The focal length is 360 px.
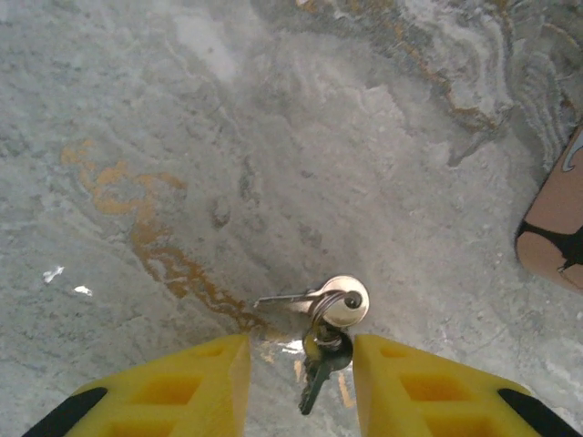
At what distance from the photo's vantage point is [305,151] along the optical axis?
3.47 inches

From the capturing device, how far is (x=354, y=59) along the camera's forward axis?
0.085 meters

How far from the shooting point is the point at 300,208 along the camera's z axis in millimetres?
91

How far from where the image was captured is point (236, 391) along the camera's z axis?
7.5cm

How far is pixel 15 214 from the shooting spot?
8.0cm

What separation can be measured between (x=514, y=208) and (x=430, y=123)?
38mm

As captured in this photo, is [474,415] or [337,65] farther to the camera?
[337,65]

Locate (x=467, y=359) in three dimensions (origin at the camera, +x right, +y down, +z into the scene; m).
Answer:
(0.055, 0.045, 0.113)

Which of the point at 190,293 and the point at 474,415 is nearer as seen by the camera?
the point at 474,415

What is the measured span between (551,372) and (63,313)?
5.96 inches

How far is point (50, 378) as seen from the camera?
0.090 m

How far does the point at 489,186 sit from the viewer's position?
10.0 centimetres

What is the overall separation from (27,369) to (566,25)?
0.537 feet

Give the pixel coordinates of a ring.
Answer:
[330,319]

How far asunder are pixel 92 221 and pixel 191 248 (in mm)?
23

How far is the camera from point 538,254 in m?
0.099

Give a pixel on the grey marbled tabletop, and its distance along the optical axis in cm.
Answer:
[182,137], 8.2 cm

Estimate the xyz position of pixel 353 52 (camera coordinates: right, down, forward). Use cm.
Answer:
(1.4, -4.0, 8.5)
